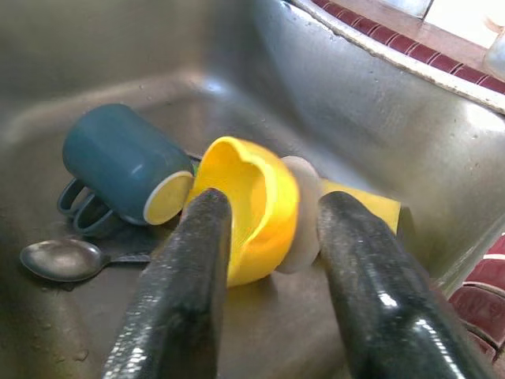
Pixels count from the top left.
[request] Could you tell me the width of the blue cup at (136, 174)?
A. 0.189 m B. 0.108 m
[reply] B
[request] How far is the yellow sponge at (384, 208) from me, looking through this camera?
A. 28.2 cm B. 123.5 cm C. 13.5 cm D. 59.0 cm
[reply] A
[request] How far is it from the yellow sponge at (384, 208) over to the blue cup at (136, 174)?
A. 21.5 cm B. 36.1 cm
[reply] A
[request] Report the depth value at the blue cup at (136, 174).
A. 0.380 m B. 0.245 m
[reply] B
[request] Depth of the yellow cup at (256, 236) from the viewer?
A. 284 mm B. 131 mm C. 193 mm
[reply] C
